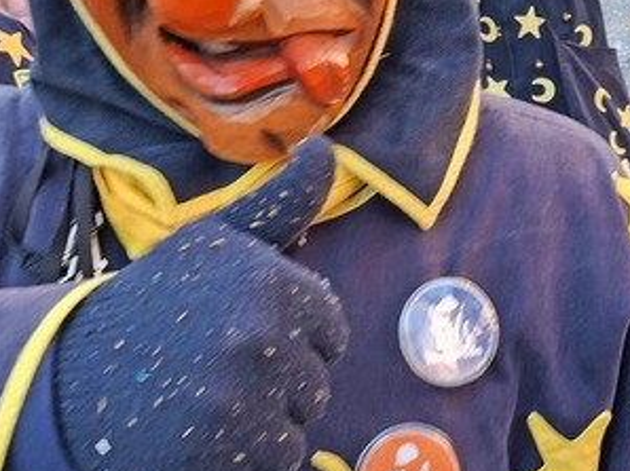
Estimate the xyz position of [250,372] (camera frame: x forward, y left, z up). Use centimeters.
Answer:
(68, 4, -9)

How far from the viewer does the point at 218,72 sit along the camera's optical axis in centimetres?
87

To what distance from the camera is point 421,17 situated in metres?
1.00

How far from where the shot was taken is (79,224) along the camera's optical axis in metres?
0.99

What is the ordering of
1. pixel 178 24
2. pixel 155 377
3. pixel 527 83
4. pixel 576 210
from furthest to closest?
1. pixel 527 83
2. pixel 576 210
3. pixel 178 24
4. pixel 155 377

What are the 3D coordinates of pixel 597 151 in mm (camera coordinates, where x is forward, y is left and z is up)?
(1051, -298, 90)

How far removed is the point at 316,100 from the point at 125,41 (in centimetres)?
17

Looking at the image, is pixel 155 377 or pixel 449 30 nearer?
pixel 155 377

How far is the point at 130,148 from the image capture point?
0.97 m

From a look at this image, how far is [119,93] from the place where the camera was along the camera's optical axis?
0.97 metres

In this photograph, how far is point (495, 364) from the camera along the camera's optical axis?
3.13 feet

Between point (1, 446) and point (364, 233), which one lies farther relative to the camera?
point (364, 233)

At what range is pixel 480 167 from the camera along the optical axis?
39.7 inches

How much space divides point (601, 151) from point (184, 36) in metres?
0.46

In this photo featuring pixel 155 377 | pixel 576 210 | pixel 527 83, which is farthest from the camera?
pixel 527 83

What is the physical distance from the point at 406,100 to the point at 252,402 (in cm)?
41

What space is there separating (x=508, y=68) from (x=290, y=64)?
275cm

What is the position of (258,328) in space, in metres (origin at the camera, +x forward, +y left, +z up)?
(0.68, 0.04, -0.06)

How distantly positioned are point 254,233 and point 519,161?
367 millimetres

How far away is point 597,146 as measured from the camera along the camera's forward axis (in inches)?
41.6

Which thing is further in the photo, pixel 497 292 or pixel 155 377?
pixel 497 292

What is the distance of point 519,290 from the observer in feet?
3.15

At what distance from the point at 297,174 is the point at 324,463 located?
31 cm
